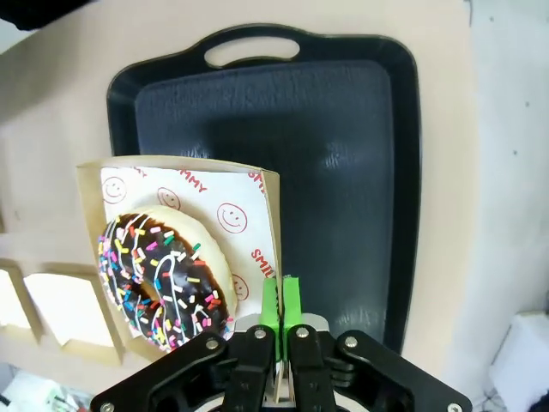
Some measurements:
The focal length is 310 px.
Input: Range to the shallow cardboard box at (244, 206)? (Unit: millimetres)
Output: 154 millimetres.
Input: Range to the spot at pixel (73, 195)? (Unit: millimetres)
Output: 320 millimetres.
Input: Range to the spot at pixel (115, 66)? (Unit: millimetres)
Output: 272 millimetres.
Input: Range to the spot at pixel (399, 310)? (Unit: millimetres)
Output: 310 millimetres.
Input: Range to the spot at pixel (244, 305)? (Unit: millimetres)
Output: 169 millimetres.
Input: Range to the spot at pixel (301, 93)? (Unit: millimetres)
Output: 268 millimetres.
